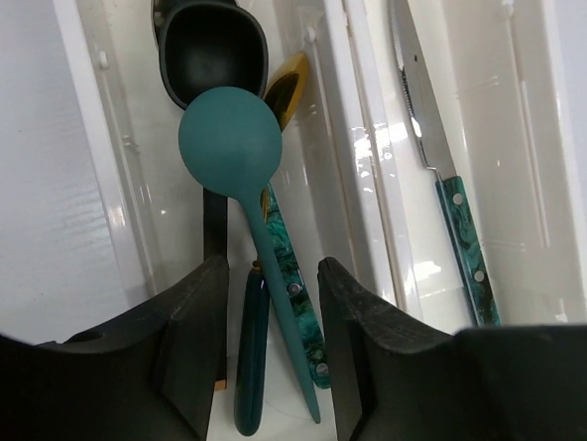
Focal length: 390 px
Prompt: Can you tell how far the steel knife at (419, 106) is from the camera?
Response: 212 millimetres.

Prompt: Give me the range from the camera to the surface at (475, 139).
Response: 216 millimetres.

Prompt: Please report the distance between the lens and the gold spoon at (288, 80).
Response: 171 millimetres.

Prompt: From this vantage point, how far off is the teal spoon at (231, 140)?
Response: 153 millimetres.

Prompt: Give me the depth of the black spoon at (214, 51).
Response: 164 millimetres.

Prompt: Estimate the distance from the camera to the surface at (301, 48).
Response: 172 millimetres.

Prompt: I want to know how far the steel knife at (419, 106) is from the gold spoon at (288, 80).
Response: 82 millimetres.

